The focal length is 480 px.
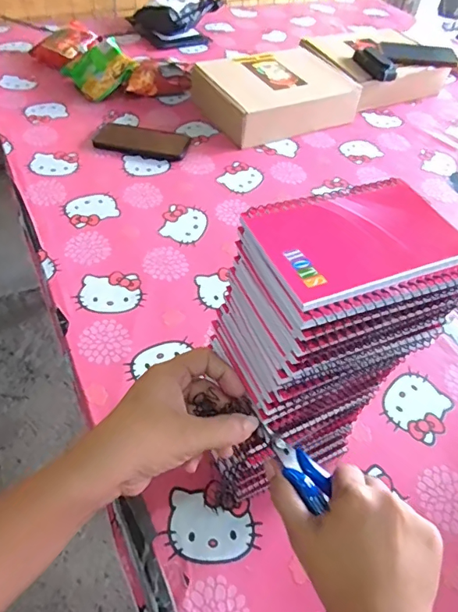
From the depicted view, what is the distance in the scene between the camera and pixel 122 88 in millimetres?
954

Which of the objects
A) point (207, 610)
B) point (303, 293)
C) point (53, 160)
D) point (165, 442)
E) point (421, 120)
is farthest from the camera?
point (421, 120)

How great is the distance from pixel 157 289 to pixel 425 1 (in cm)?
177.1

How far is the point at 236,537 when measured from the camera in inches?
17.58

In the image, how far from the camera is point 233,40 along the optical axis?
125.0 centimetres

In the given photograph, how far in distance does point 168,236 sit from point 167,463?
1.541ft

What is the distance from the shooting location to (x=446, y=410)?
56.0cm

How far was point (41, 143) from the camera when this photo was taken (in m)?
0.85

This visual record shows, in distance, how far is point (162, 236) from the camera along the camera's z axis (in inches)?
28.45

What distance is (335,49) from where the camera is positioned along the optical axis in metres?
1.02

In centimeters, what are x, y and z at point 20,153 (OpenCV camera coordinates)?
(-35.5, -26.0, 82.5)

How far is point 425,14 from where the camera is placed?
1810 millimetres

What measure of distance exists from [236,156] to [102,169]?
0.23 metres

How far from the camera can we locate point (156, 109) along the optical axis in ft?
3.21

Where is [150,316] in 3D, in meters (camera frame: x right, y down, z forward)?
(-0.100, 0.013, 0.618)

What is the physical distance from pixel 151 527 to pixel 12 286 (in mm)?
1467

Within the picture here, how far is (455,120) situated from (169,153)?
0.63 metres

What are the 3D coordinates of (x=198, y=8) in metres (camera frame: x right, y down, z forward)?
(-0.074, -0.719, 1.171)

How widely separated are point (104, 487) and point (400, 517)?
0.18 meters

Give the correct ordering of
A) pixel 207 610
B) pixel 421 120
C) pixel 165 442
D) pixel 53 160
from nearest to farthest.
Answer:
pixel 165 442
pixel 207 610
pixel 53 160
pixel 421 120

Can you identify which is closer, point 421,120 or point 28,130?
point 28,130

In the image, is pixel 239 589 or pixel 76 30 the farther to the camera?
pixel 76 30

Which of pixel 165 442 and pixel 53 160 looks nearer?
pixel 165 442
